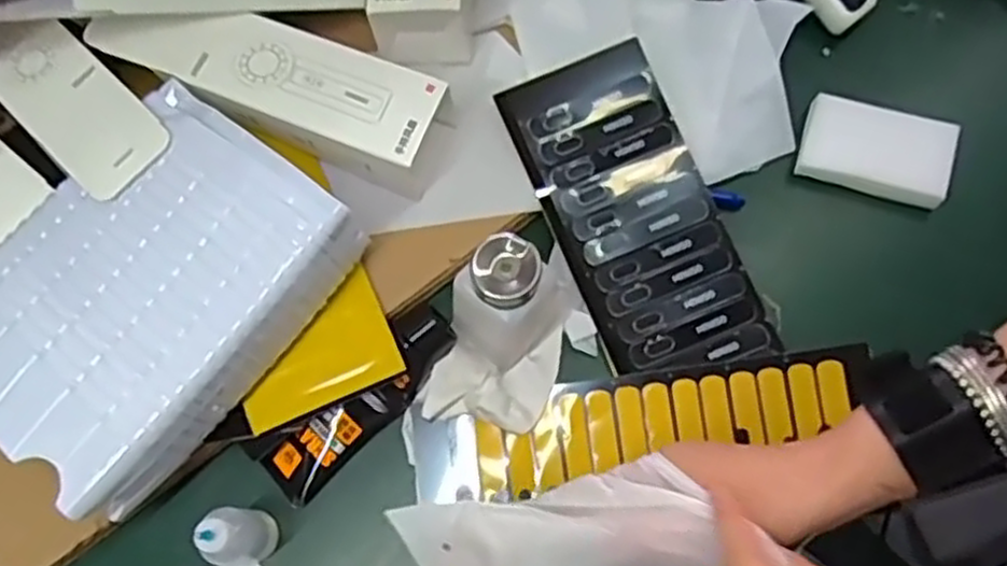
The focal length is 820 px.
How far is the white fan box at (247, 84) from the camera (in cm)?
56.0
